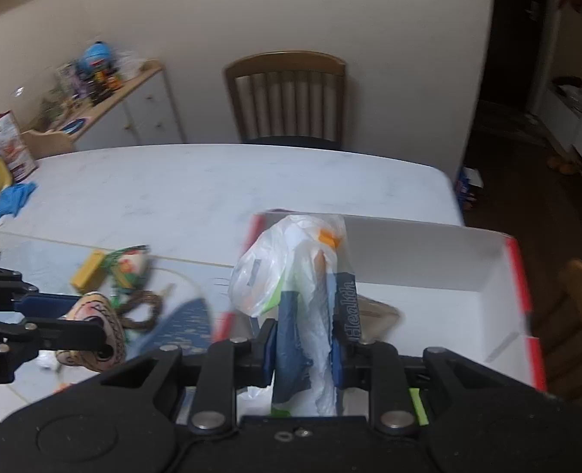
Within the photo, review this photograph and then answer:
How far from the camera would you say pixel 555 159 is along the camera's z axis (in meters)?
1.737

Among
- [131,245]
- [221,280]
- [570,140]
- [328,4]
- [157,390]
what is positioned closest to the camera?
[157,390]

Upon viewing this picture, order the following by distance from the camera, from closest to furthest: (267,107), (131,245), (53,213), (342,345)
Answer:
(342,345) → (131,245) → (53,213) → (267,107)

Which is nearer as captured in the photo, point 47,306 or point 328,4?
point 47,306

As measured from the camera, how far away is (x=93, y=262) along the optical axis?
16.89 inches

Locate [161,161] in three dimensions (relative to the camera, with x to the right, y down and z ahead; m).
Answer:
(-0.285, -0.167, 0.653)

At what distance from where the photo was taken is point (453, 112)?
3.676 ft

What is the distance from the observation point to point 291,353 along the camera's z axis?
10.3 centimetres

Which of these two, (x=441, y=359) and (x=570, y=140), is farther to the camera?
(x=570, y=140)

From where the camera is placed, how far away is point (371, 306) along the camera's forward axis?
1.125 feet

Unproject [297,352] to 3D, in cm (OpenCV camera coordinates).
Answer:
(0.2, 3.9, 10.5)

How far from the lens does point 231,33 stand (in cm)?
106.0

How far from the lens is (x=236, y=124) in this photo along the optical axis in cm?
125.0

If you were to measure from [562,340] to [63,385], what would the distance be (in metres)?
0.797

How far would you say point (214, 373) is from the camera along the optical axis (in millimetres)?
73

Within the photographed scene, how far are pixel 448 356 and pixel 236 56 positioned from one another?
132.3cm

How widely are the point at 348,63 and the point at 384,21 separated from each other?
0.722 feet

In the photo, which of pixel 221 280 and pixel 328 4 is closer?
pixel 221 280

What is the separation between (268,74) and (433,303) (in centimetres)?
106.6

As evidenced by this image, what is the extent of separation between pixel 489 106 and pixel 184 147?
2.710m

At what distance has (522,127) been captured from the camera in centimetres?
206.7

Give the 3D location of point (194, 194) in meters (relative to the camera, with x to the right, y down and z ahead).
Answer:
(-0.173, -0.076, 0.557)

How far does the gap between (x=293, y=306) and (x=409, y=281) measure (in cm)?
30.9
